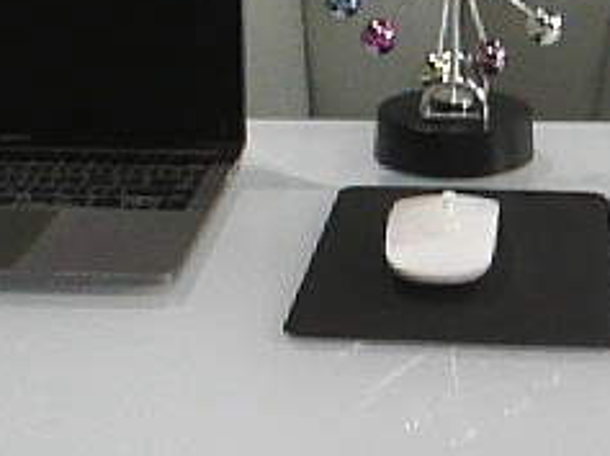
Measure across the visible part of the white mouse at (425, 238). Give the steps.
Real size ≈ 5.5 cm
Opposite edges: (387, 238), (495, 238)
Size in pixels = 495 - 387 = 108 px
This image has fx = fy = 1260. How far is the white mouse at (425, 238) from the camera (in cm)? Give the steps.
Distance from the camera = focal length · real size / size in pixels = 1260 · 5.5 / 108 = 64.2 cm
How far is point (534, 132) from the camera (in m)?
0.89
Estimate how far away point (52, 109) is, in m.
0.84
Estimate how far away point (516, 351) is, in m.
0.58
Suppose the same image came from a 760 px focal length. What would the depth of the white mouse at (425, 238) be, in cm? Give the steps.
Distance from the camera = focal length · real size / size in pixels = 760 · 5.5 / 108 = 38.7 cm
